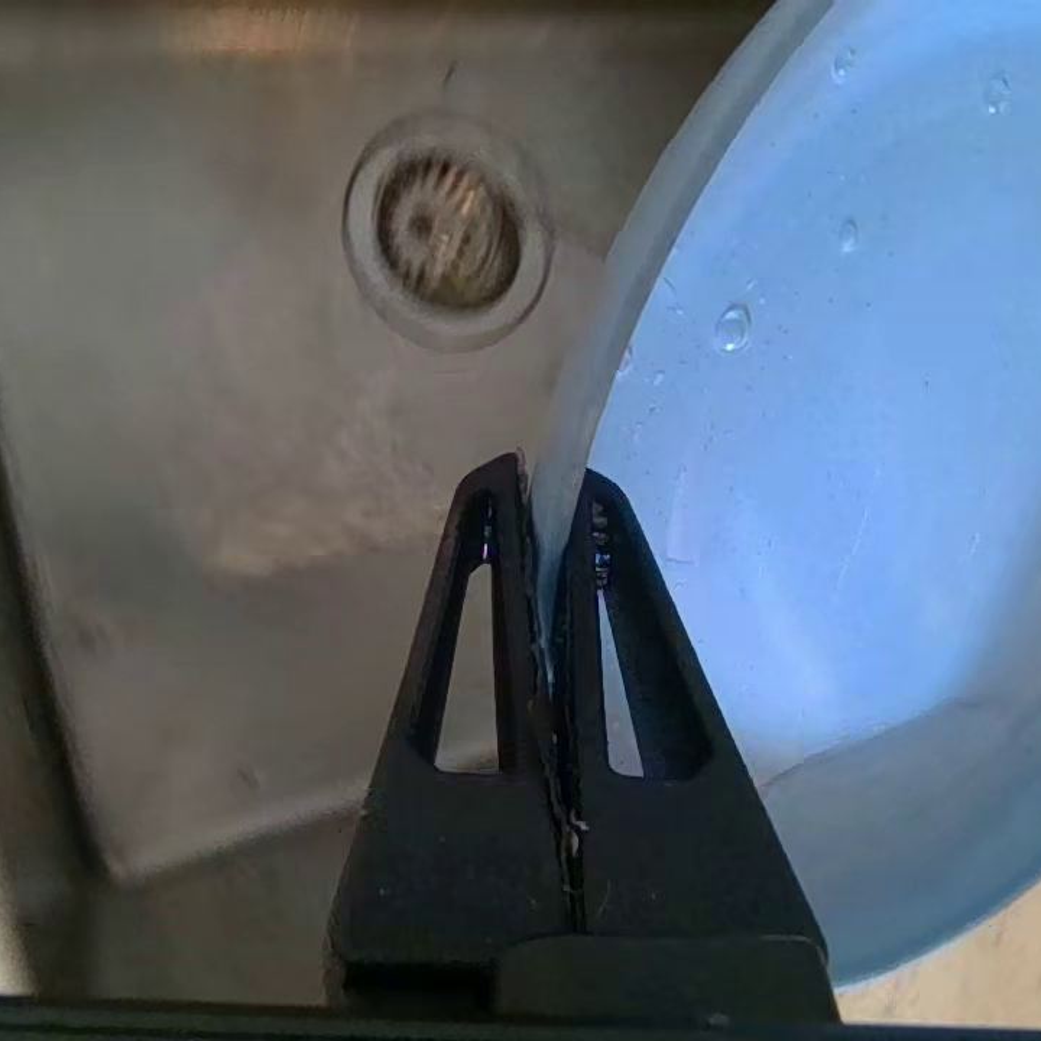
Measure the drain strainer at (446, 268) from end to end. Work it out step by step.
Real size ~ 12.4 cm
Endpoints: (446, 116), (446, 350)
Size in the image = 350 - 116 = 234 px
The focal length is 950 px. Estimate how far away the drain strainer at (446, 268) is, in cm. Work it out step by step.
Depth = focal length * real size / size in the image = 950 * 12.4 / 234 = 50.3 cm
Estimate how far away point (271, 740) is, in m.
0.454
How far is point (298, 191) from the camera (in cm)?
46.3
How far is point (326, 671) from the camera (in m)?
0.465
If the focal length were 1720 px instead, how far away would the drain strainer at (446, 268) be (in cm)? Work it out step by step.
Depth = focal length * real size / size in the image = 1720 * 12.4 / 234 = 91.1 cm
